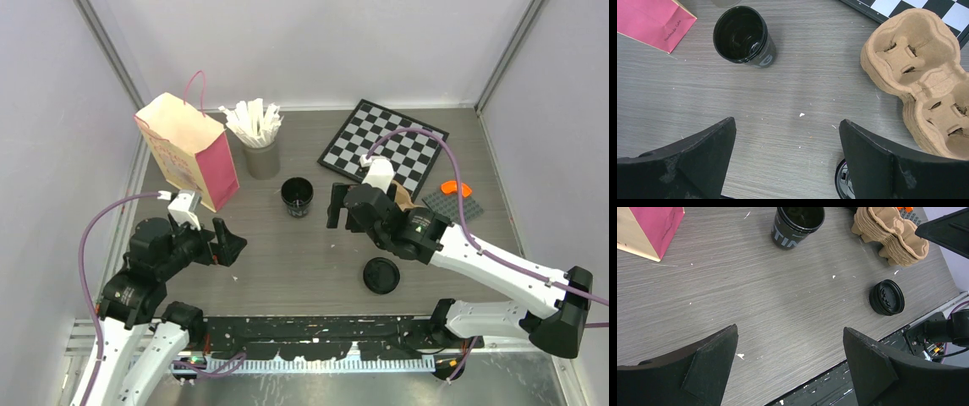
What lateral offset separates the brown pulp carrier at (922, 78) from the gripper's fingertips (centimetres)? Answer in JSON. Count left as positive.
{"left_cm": -18.0}
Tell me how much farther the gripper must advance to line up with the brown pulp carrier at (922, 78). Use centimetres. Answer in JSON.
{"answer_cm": 9.4}
